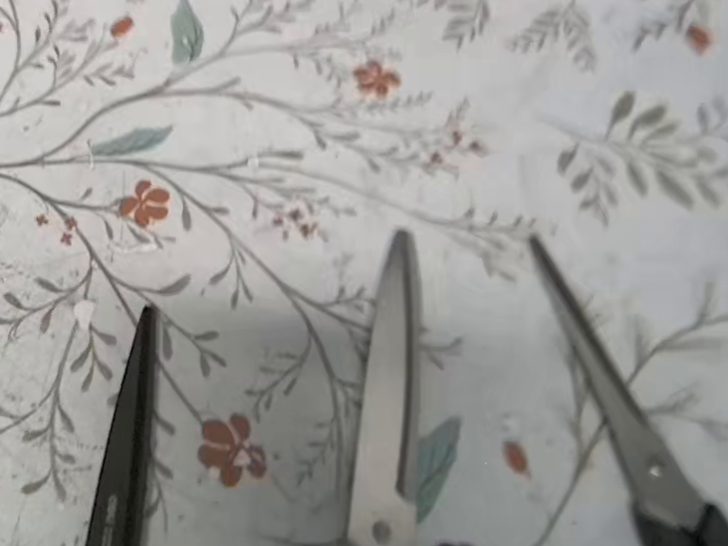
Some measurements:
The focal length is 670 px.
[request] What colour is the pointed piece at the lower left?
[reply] It is black.
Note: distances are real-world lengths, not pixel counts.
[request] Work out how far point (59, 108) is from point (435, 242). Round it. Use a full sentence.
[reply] The direct distance between point (59, 108) and point (435, 242) works out to 13 centimeters.
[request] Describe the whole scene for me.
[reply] The view looks onto a pale surface printed with branches, leaves and small flowers. Three long, tapering blade-like pieces reach in from the bottom, one at the left, one in the middle and one at the right. The picture is a little blurry.
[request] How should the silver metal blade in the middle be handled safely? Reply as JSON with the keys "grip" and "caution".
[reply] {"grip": "hold it by the end away from the tip, near the bottom of the view", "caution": "keep clear of the tip and edges, which may be sharp"}
